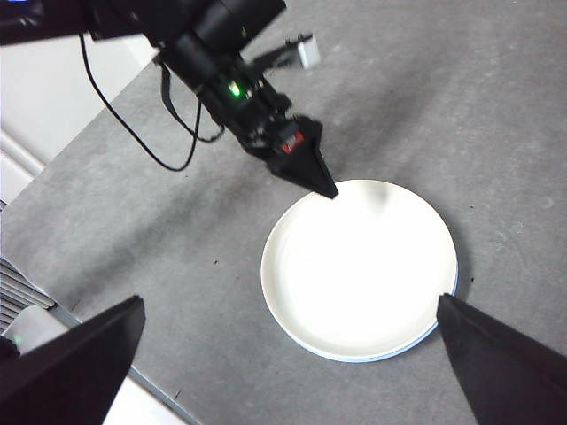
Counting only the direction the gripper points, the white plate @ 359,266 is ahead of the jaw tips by 284 millimetres.
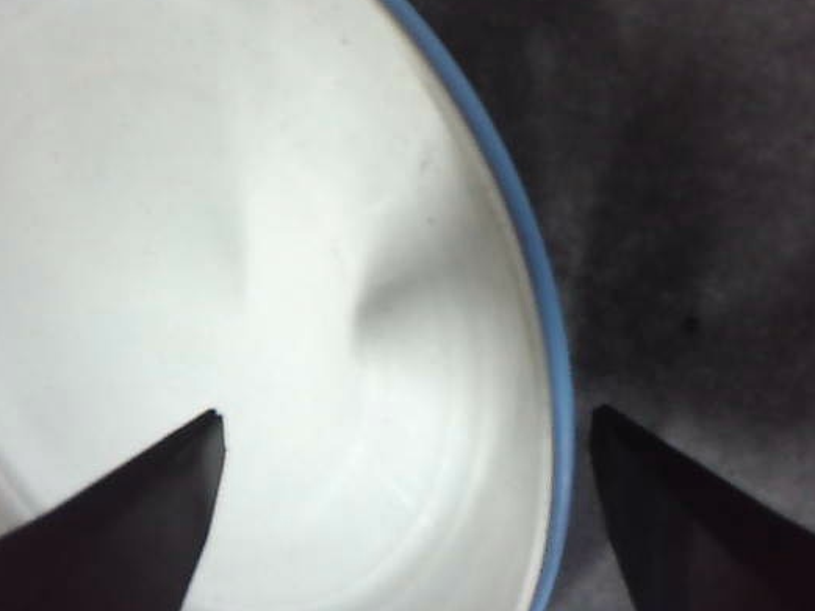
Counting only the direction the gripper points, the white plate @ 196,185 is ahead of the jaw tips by 47 millimetres.
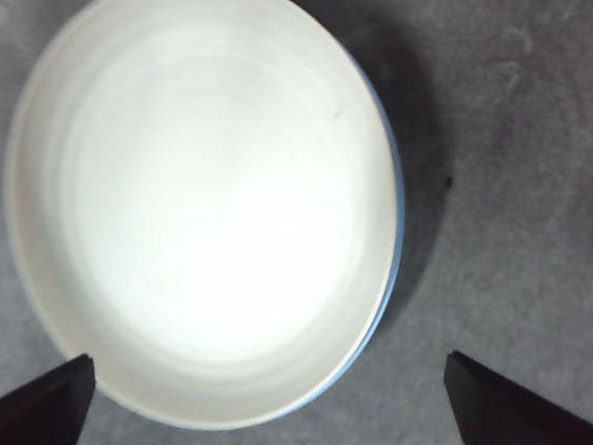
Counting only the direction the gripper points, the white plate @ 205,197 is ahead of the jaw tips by 134 millimetres.
